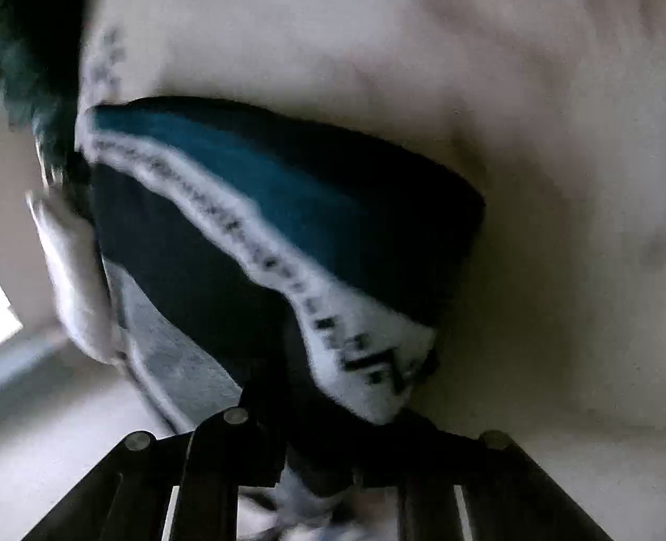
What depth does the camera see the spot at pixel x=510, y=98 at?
0.070 m or so.
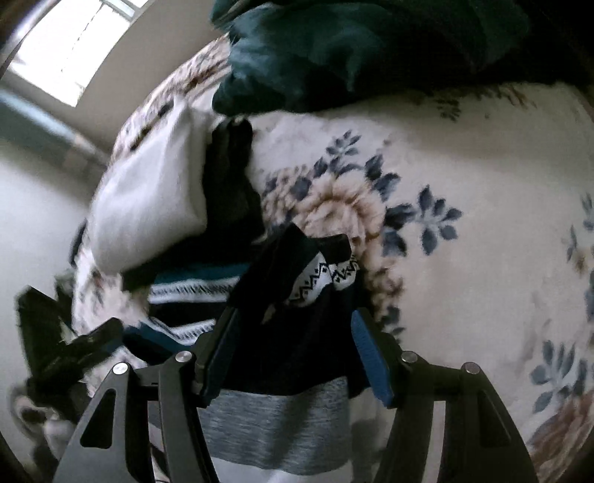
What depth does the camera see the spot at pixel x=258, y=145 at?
0.263 m or so.
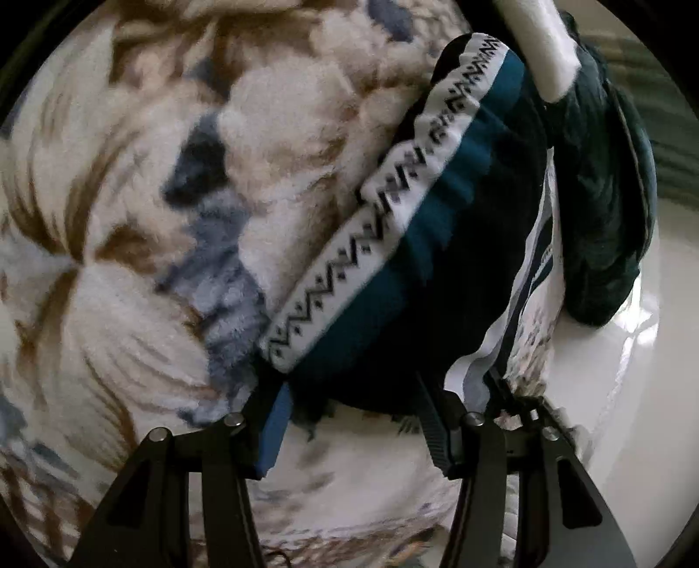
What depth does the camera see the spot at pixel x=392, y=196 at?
0.096 m or so.
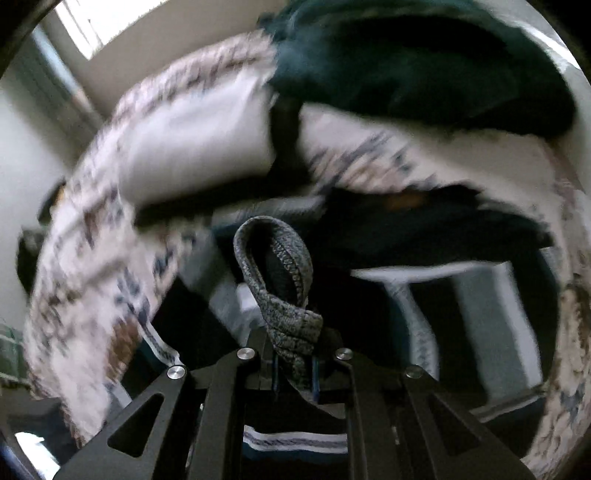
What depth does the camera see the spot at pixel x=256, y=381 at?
0.076 m or so.
